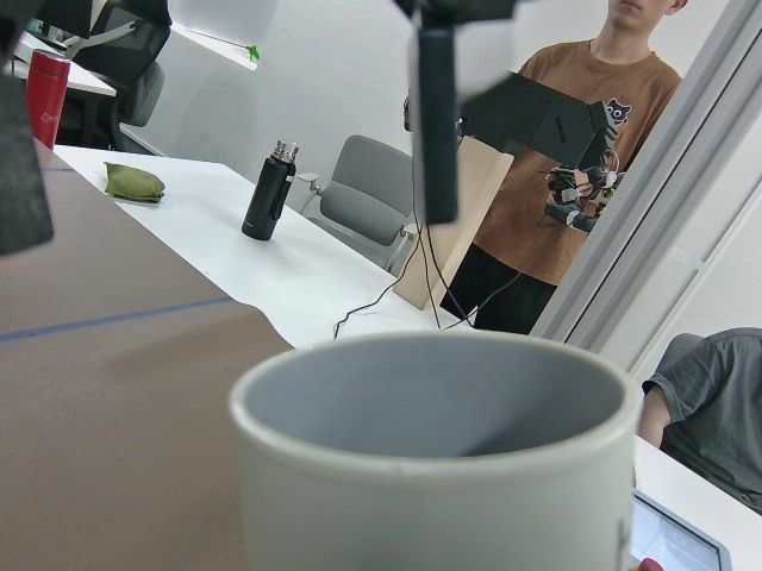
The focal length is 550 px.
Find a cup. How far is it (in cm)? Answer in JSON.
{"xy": [448, 451], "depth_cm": 15.7}
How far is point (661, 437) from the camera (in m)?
1.42
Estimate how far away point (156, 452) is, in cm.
46.1
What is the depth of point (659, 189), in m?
0.44
